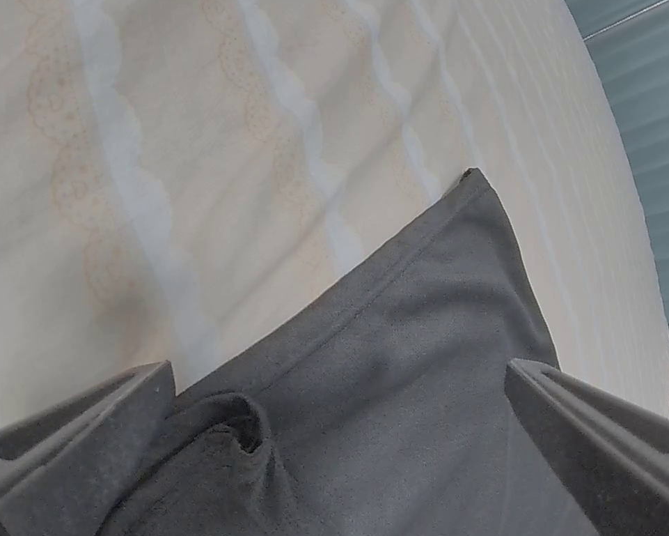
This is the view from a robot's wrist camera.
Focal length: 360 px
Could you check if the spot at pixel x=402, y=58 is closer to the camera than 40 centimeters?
yes
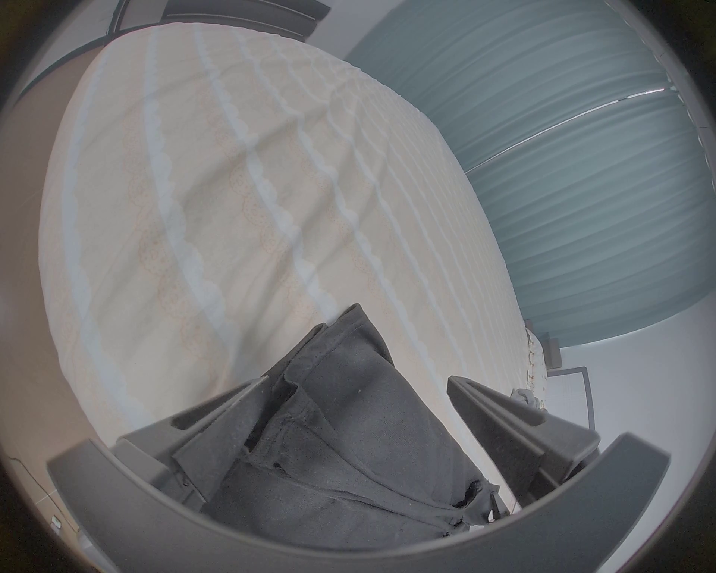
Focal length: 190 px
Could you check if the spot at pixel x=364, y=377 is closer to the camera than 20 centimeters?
yes
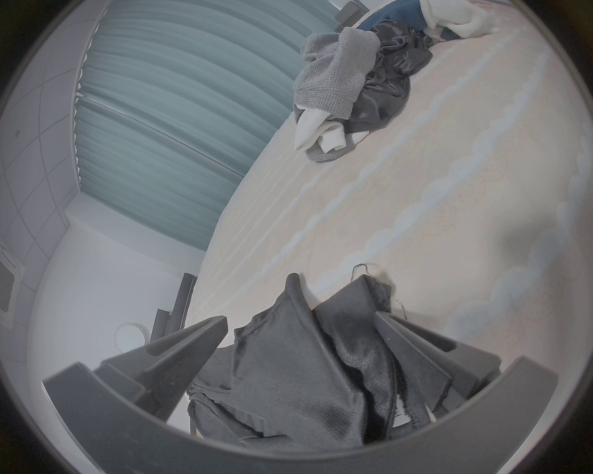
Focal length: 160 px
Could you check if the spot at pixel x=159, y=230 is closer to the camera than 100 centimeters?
no
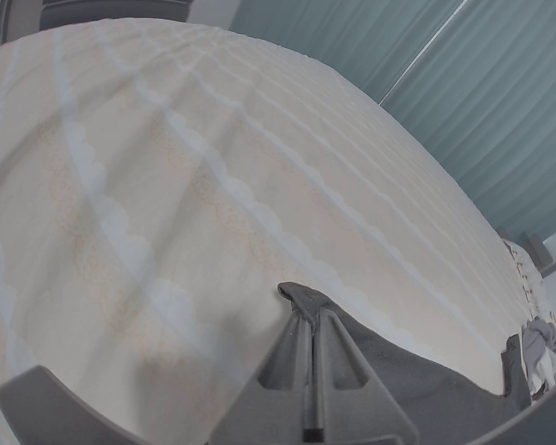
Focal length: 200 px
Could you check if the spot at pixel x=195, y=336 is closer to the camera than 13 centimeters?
yes
